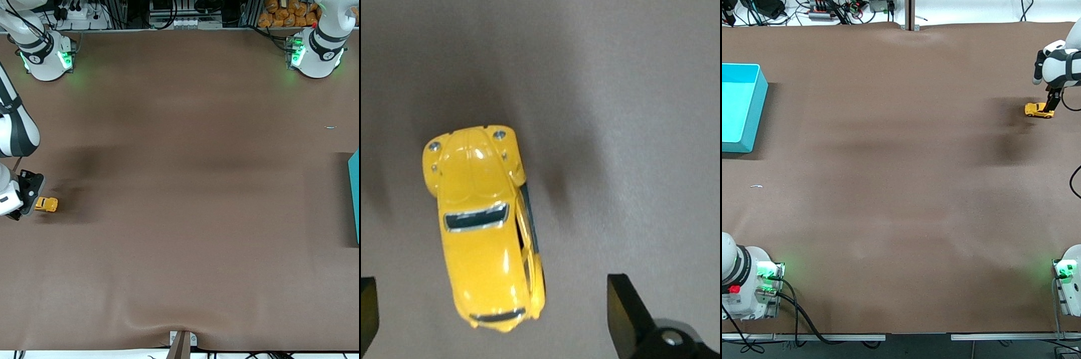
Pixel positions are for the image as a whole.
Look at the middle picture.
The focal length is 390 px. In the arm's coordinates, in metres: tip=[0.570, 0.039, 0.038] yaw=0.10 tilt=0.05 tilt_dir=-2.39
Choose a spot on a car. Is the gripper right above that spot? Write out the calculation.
Car: at (483, 227)
Spot straight below the gripper: (493, 278)
Offset right in the picture ≈ -0.004 m
Offset up in the picture ≈ 0.021 m
Picture right, in the arm's axes = (cos(yaw), sin(yaw)) = (cos(0.10), sin(0.10)) = (0.995, 0.100)
Picture up, in the arm's axes = (-sin(yaw), cos(yaw)) = (-0.100, 0.995)
Move = offset right × picture right + offset up × picture up = -0.004 × (0.995, 0.100) + 0.021 × (-0.100, 0.995) = (-0.006, 0.020) m
Goal = tip + move = (0.570, 0.039) + (-0.006, 0.020) = (0.564, 0.059) m
Length of the move = √((-0.006)² + 0.020²) = 0.021 m
Lined up (within 0.02 m)? 0.021 ≥ 0.02, so no
